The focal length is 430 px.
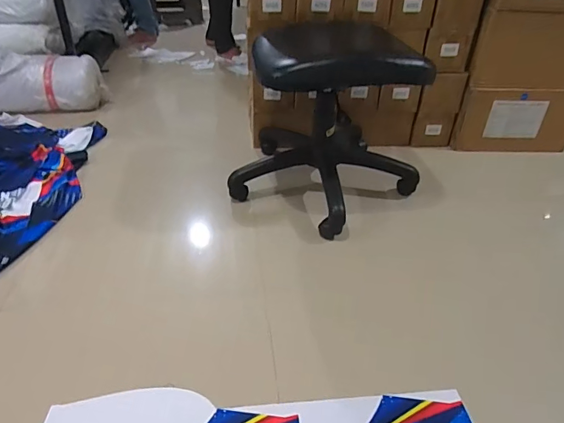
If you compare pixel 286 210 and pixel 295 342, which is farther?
pixel 286 210

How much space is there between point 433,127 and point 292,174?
0.56 metres

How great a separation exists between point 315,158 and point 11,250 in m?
0.86

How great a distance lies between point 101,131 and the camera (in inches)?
67.59

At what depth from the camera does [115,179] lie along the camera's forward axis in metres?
1.47

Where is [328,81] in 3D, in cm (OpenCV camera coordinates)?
(10.9, -30.3, 101.0)

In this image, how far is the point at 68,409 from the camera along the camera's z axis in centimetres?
79.5

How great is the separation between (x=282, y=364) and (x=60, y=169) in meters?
1.04

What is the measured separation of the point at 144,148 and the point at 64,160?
0.989ft

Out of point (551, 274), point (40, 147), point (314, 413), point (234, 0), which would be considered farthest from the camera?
point (234, 0)

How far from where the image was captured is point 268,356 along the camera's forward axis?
0.89 m

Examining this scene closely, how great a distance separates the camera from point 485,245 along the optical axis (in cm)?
124.9

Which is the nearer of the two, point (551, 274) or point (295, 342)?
point (295, 342)

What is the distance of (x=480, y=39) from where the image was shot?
4.504 feet

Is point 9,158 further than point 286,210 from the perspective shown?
Yes

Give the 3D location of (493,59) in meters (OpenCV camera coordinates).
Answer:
(0.680, -0.489, 1.386)

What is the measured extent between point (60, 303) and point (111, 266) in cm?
14.4

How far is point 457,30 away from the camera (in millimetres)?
1377

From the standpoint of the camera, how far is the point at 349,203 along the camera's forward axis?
1.32 metres

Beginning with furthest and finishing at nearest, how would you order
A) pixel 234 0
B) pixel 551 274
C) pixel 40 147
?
pixel 234 0
pixel 40 147
pixel 551 274

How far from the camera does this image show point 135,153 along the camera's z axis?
64.84 inches

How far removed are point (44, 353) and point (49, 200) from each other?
579 mm

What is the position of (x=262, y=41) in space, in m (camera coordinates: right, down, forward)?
(-0.057, -0.493, 1.249)
